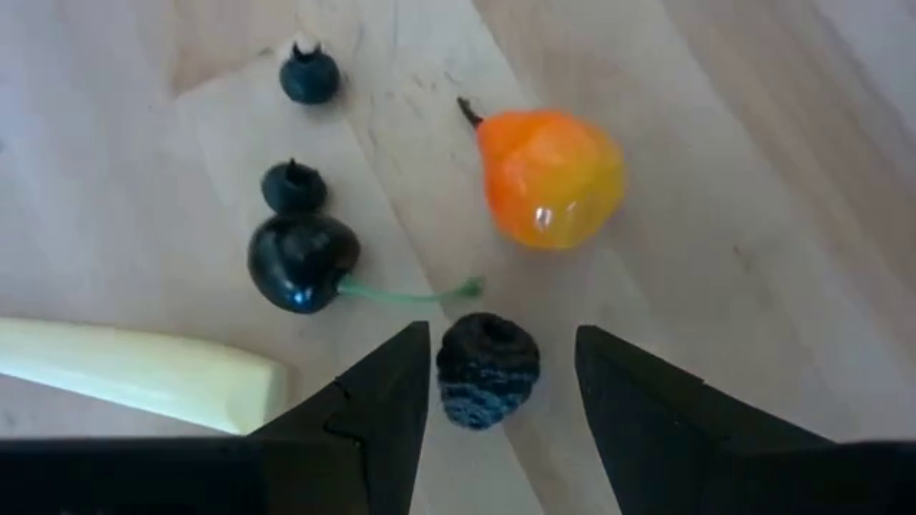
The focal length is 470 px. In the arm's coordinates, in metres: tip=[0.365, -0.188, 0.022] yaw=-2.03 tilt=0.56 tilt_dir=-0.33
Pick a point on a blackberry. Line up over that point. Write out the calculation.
Blackberry: pixel (487, 371)
Going straight down, the gripper lands at: (504, 342)
Offset right in the picture ~ -0.005 m
Offset up in the picture ~ -0.007 m
Picture right, in the arm's axes = (cos(yaw), sin(yaw)) = (cos(-2.03), sin(-2.03)) = (-0.443, -0.896)
Picture up, in the arm's axes = (-sin(yaw), cos(yaw)) = (0.896, -0.443)
Move = offset right * picture right + offset up * picture up = -0.005 * (-0.443, -0.896) + (-0.007) * (0.896, -0.443) = (-0.004, 0.008) m
Target = tip + move = (0.365, -0.188) + (-0.004, 0.008) = (0.361, -0.180) m
Length of the move = sqrt((-0.004)**2 + 0.008**2) = 0.009 m
Lined up before the move (within 0.02 m)? 0.009 < 0.02, so yes
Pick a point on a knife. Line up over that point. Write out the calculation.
Knife: pixel (136, 371)
Going straight down, the gripper lands at: (504, 342)
Offset right in the picture ~ -0.090 m
Offset up in the picture ~ -0.008 m
Picture right, in the arm's axes = (cos(yaw), sin(yaw)) = (cos(-2.03), sin(-2.03)) = (-0.443, -0.896)
Picture up, in the arm's axes = (-sin(yaw), cos(yaw)) = (0.896, -0.443)
Move = offset right * picture right + offset up * picture up = -0.090 * (-0.443, -0.896) + (-0.008) * (0.896, -0.443) = (0.033, 0.084) m
Target = tip + move = (0.365, -0.188) + (0.033, 0.084) = (0.398, -0.104) m
Length of the move = sqrt(0.033**2 + 0.084**2) = 0.090 m
Lined up before the move (within 0.02 m)? 0.090 >= 0.02, so no
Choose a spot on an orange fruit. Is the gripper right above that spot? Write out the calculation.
Orange fruit: pixel (551, 178)
Going straight down, the gripper lands at: (504, 342)
Offset right in the picture ~ 0.010 m
Offset up in the picture ~ 0.032 m
Picture right, in the arm's axes = (cos(yaw), sin(yaw)) = (cos(-2.03), sin(-2.03)) = (-0.443, -0.896)
Picture up, in the arm's axes = (-sin(yaw), cos(yaw)) = (0.896, -0.443)
Move = offset right * picture right + offset up * picture up = 0.010 * (-0.443, -0.896) + 0.032 * (0.896, -0.443) = (0.024, -0.023) m
Target = tip + move = (0.365, -0.188) + (0.024, -0.023) = (0.389, -0.211) m
Length of the move = sqrt(0.024**2 + (-0.023)**2) = 0.033 m
Lined up (within 0.02 m)? 0.033 >= 0.02, so no
